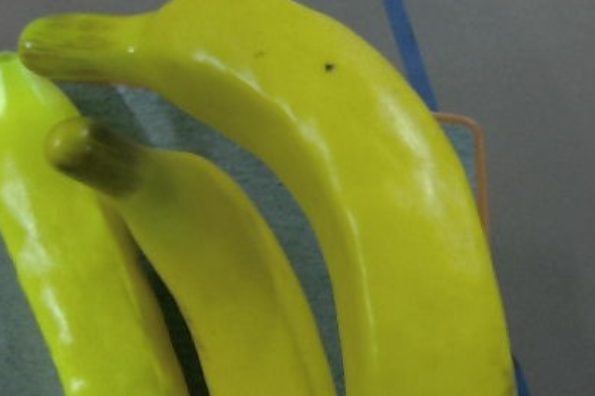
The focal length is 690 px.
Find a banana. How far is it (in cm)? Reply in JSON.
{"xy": [92, 301], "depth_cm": 20.7}
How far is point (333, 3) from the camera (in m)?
0.328
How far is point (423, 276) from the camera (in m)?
0.129
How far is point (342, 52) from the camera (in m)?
0.144
